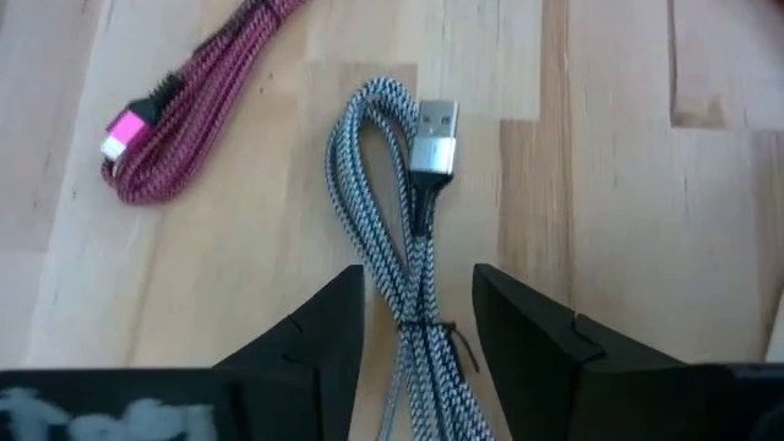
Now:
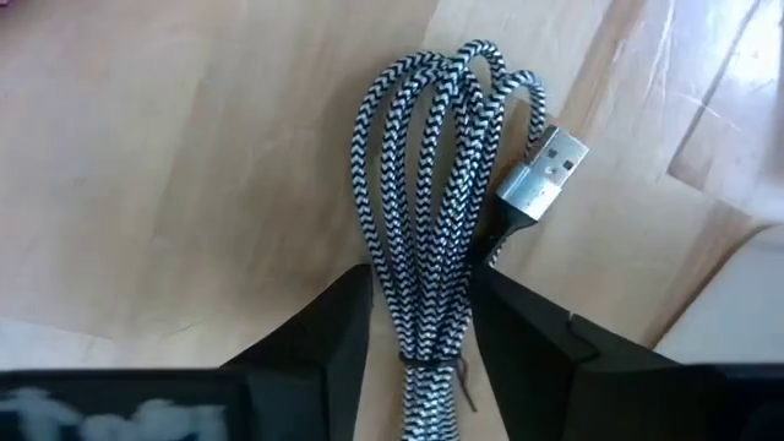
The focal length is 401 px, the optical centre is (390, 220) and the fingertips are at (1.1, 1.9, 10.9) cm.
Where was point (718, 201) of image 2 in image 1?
[755, 131]
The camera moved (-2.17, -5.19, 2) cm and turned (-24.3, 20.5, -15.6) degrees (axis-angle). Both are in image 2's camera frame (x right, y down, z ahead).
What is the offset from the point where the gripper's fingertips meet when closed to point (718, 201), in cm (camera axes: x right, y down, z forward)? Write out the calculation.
In image 1: (755, 131)
Lens distortion: small
With the camera's turn undone = (755, 131) rotated by (24.3, -20.5, 15.6) degrees = (608, 52)
Parallax in y = 52 − 201 = -149 px
Pixels from centre = 52 − 220 = -168 px
Depth = (focal length × move down − pixels from centre × move ahead) / parallax = (401 × (-5.19) − (-168) × 2) / (-149) = (-2081.19 − (-336)) / (-149) = -1745.19 / (-149) = 11.7 cm
Right of the camera = (x − centre x) × depth / focal length = (718 − 390) × 11.7 / 401 = 9.6 cm
Down from the camera = (y − centre y) × depth / focal length = (201 − 220) × 11.7 / 401 = -0.6 cm
From the fingertips = (right, down, depth) − fingertips = (9.6, -0.6, 11.7) − (1.1, 1.9, 10.9) = (8.5, -2.5, 0.8) cm
Is that point where the fingertips would close? no
